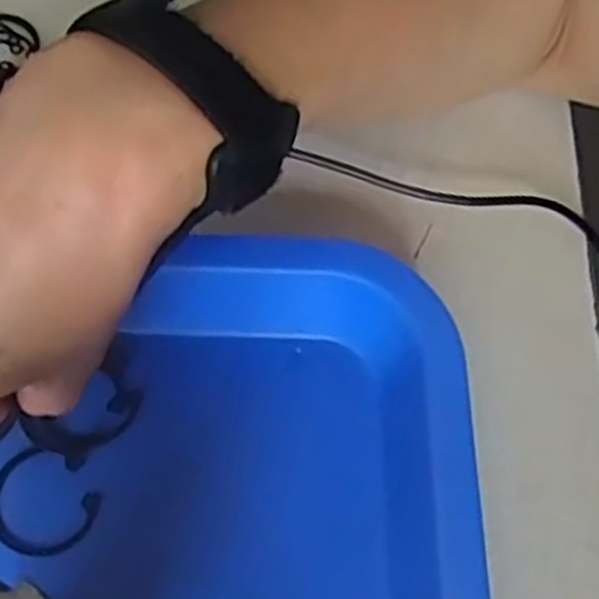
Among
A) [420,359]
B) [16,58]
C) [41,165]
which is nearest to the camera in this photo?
[41,165]

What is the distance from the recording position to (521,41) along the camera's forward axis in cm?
32.1

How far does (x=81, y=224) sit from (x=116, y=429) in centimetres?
11.4

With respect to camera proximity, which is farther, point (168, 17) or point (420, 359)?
point (420, 359)

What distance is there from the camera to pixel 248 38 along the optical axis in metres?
0.235

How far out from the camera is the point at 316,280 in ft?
1.002

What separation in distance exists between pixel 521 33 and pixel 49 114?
18.6cm

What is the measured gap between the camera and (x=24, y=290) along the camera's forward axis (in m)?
0.213

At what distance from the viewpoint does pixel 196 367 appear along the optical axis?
318 mm

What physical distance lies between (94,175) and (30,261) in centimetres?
2.6

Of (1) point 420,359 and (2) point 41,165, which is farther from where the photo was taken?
(1) point 420,359

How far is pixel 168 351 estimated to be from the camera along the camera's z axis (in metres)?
0.318

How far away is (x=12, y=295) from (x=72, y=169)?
0.114ft

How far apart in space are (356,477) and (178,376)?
73 mm

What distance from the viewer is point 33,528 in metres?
0.286

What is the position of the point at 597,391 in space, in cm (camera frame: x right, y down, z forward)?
(11.0, 3.4, 33.2)

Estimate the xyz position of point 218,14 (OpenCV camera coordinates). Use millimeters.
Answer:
(-22, -79, 239)

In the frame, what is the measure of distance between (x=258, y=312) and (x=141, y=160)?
115 mm

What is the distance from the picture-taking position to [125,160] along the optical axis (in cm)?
20.9

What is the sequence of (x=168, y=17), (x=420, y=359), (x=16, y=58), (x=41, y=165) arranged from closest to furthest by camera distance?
(x=41, y=165) → (x=168, y=17) → (x=420, y=359) → (x=16, y=58)

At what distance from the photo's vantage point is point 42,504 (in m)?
0.290

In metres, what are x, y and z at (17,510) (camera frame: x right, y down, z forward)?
(-0.094, 0.070, 0.289)

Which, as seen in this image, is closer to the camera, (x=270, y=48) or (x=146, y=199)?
(x=146, y=199)
